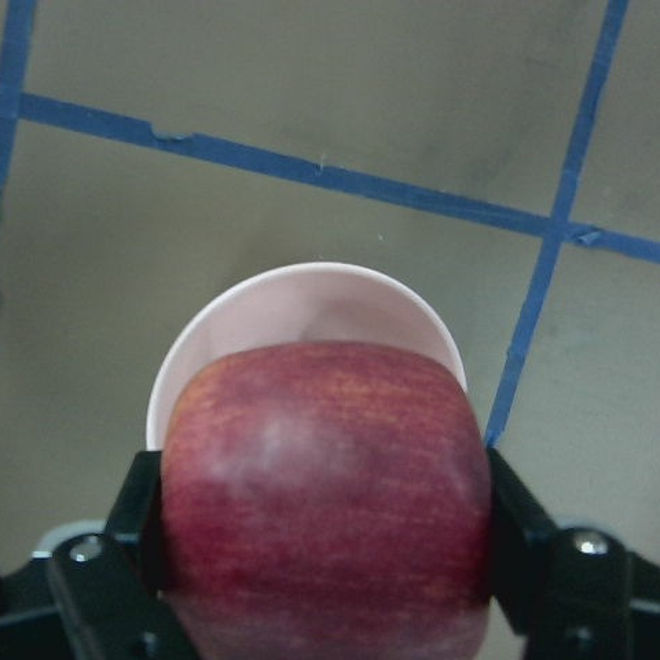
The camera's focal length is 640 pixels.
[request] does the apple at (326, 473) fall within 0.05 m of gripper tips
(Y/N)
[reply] Y
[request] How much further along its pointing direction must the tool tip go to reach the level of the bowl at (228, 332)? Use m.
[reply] 0.089 m
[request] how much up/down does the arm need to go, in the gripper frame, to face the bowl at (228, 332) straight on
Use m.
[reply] 0.019 m up
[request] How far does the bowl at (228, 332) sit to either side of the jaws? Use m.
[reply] 0.028 m to the left
